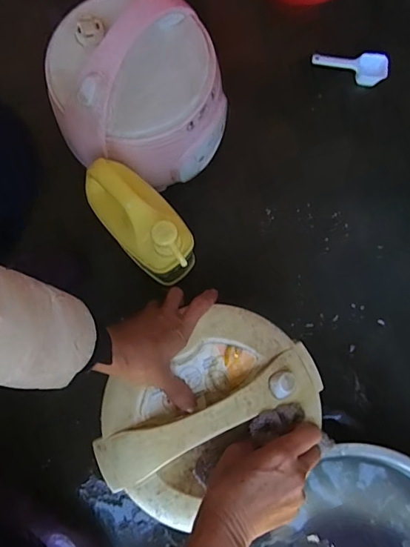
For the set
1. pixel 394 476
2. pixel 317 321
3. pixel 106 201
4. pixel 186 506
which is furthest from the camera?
pixel 317 321

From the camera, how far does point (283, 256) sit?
0.713 metres

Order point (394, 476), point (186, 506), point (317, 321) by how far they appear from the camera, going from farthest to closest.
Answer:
point (317, 321)
point (394, 476)
point (186, 506)

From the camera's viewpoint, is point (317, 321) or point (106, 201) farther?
point (317, 321)

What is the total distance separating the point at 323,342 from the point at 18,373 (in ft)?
1.659

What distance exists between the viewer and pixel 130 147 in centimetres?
53.5

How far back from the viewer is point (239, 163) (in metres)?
0.744

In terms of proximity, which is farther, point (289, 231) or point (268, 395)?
point (289, 231)

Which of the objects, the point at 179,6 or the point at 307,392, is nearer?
the point at 307,392

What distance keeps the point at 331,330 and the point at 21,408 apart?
507 mm

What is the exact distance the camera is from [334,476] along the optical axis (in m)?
0.595

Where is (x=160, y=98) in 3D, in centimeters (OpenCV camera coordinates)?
(-5.4, -21.2, 52.9)

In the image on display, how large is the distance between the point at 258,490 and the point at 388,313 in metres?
0.432

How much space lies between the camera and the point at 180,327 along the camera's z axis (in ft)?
1.464

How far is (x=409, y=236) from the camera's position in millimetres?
722

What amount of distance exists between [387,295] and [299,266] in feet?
0.493

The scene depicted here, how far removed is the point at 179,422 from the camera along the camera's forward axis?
426 millimetres

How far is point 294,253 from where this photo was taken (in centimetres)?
71.5

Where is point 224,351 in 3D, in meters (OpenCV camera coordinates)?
(0.021, 0.084, 0.467)

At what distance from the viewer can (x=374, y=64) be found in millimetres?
751

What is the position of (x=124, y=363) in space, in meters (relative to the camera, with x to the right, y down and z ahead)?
(-0.070, 0.078, 0.377)

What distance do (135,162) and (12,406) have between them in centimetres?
43.6

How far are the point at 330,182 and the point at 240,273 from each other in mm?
222
